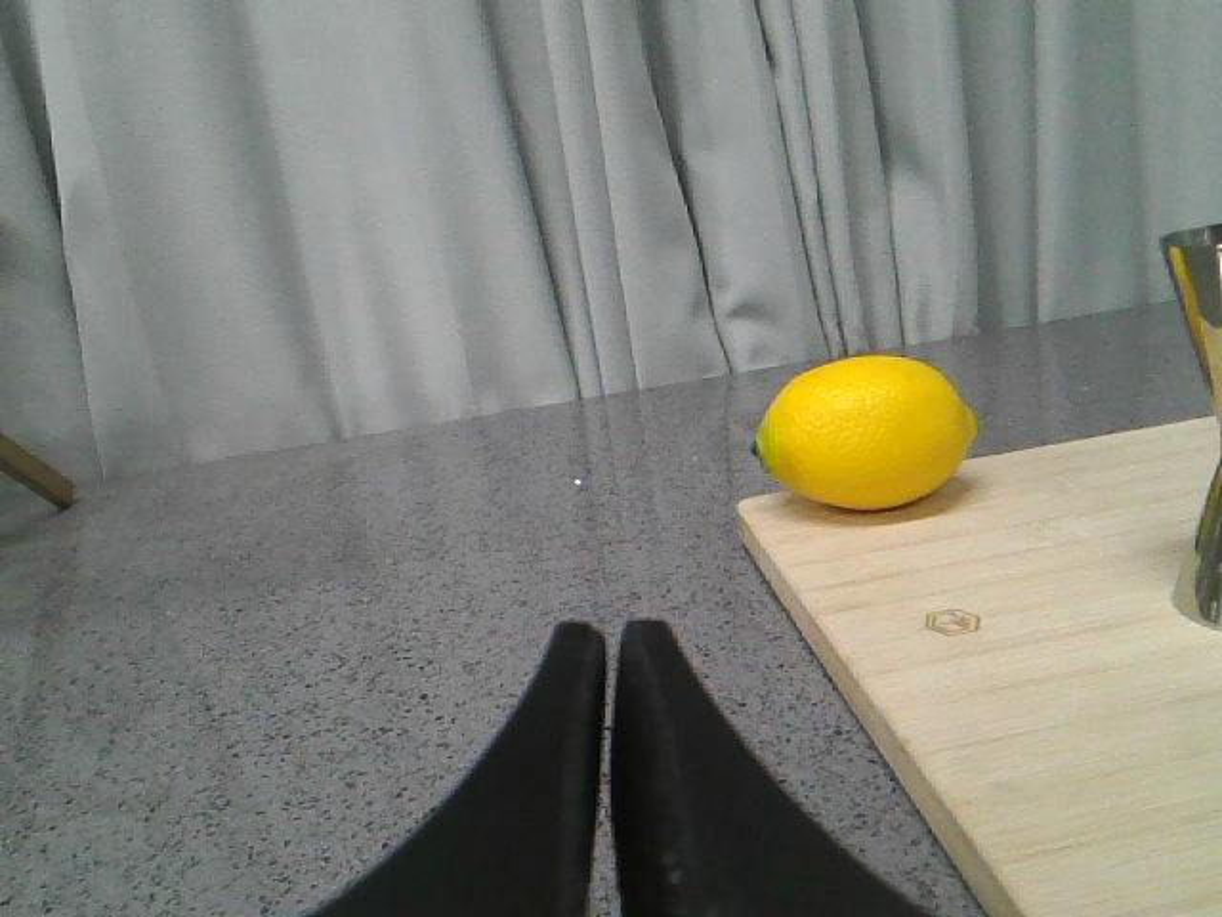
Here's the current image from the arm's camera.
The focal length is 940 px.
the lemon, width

Best guess: 0.089m.

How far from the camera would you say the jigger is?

0.264m from the camera.

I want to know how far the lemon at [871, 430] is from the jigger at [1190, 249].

I get 0.135m.

